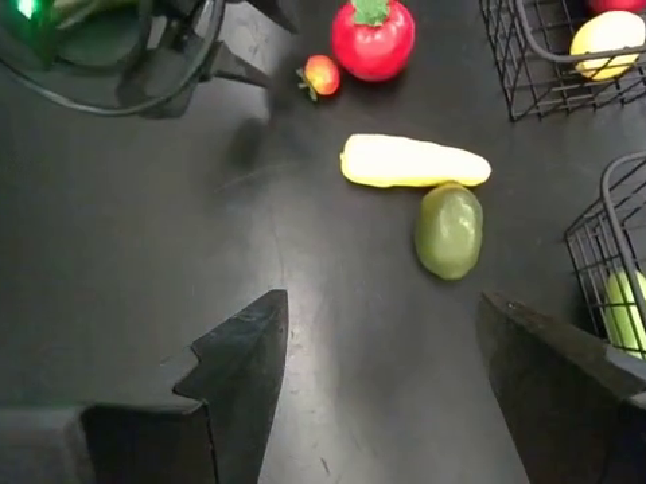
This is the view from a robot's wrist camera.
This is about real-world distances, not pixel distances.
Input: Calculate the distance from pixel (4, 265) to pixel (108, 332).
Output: Approx. 11.8cm
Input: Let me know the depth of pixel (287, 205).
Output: Approx. 38.6cm
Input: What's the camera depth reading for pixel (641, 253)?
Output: Approx. 34.4cm
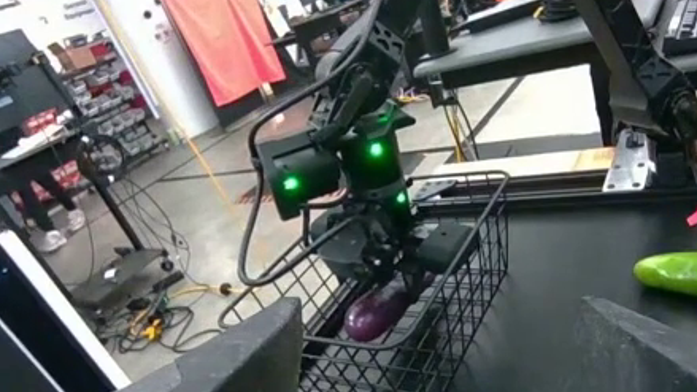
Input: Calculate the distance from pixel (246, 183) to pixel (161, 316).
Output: Approx. 182.3cm
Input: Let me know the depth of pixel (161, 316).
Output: Approx. 287.9cm
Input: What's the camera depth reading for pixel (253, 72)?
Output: Approx. 608.6cm
